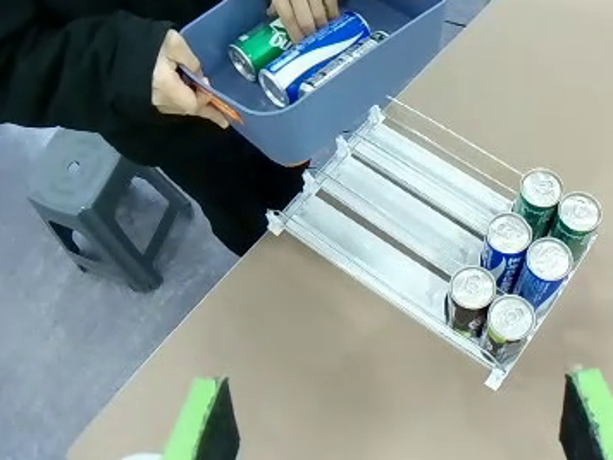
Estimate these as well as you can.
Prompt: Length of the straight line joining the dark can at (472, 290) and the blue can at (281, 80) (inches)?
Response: 12.7 inches

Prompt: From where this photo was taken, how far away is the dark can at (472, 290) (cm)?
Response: 67.1 centimetres

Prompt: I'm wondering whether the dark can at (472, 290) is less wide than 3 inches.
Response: yes

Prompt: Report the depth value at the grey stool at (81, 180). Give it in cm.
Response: 146.2 centimetres

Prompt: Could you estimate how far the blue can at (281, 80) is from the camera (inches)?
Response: 27.7 inches

